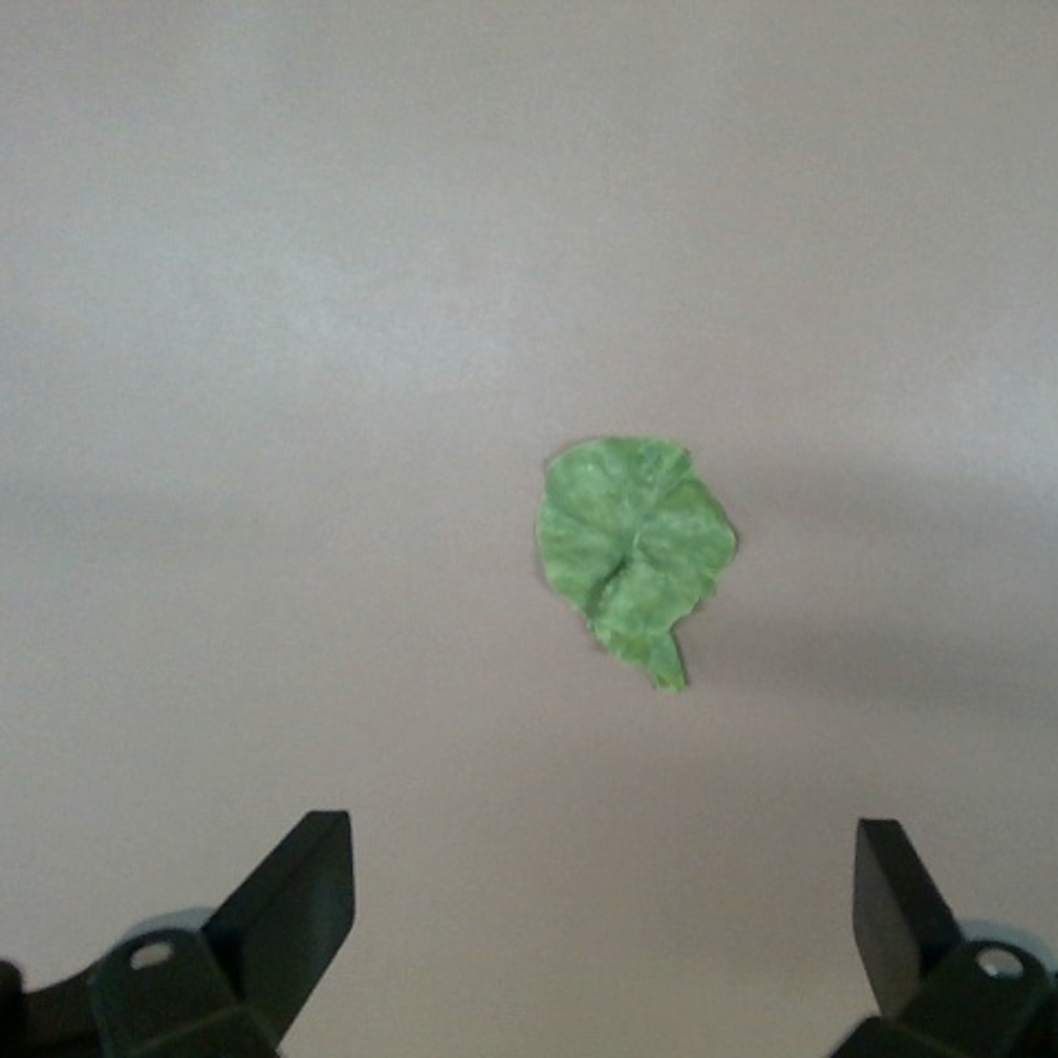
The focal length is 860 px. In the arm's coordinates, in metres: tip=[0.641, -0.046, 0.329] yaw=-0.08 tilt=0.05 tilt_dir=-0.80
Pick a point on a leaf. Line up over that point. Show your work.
Leaf: at (635, 538)
Going straight down, the gripper lands at: (619, 577)
Gap right in the image ≈ 0.010 m
Gap up in the image ≈ 0.022 m
Image right, in the arm's axes = (cos(yaw), sin(yaw)) = (cos(-0.08), sin(-0.08)) = (0.997, -0.080)
Image up, in the arm's axes = (-sin(yaw), cos(yaw)) = (0.080, 0.997)
Move = gap right × image right + gap up × image up = 0.010 × (0.997, -0.080) + 0.022 × (0.080, 0.997) = (0.012, 0.021) m
New position = tip + move = (0.641, -0.046) + (0.012, 0.021) = (0.653, -0.025) m
Length of the move = √(0.012² + 0.021²) = 0.024 m
Lined up before moving (within 0.02 m)? 0.024 ≥ 0.02, so no
